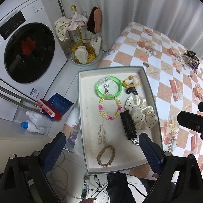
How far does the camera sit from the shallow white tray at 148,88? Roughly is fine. Approx. 267 mm.
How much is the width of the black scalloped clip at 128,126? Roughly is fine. Approx. 28 mm.
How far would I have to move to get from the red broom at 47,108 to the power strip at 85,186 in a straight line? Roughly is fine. Approx. 758 mm.
